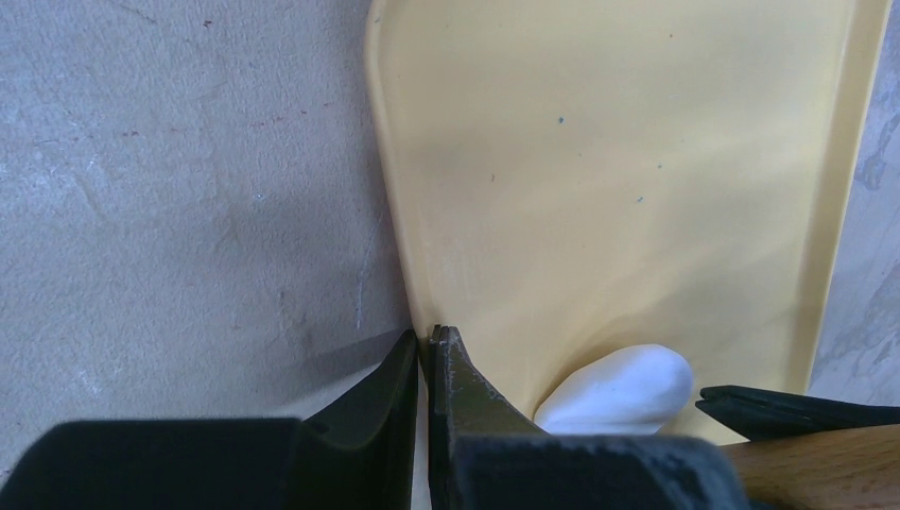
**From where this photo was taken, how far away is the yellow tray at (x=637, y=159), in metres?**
0.168 meters

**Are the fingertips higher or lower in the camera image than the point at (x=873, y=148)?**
lower

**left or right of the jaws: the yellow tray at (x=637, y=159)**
right

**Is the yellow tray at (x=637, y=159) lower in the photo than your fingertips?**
no

